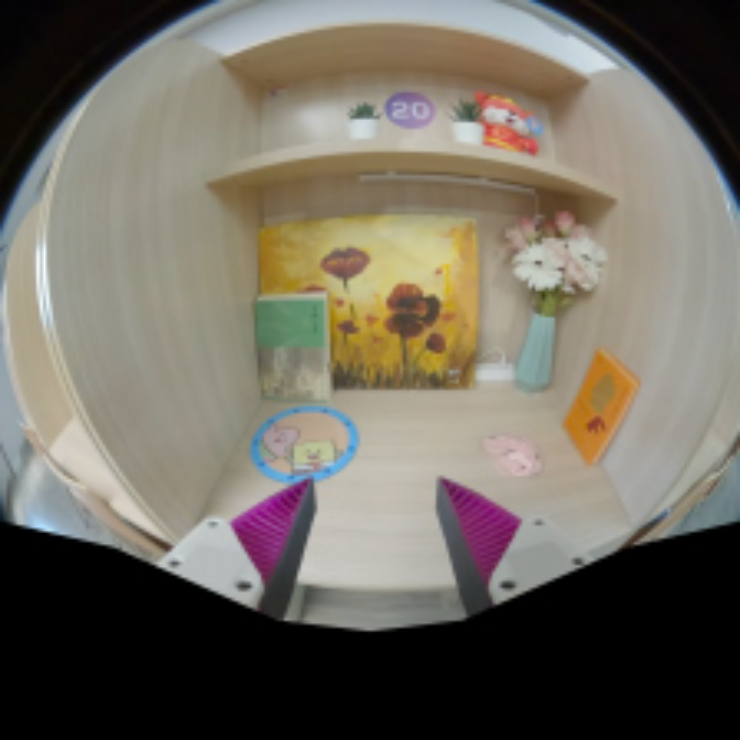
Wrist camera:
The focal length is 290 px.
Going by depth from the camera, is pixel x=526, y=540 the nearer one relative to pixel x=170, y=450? Yes.
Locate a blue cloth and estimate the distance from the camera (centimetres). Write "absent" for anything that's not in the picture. absent
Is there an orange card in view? Yes.
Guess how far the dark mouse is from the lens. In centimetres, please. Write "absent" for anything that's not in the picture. absent
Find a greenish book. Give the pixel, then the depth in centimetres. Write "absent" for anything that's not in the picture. x=295, y=341, 62.1 centimetres
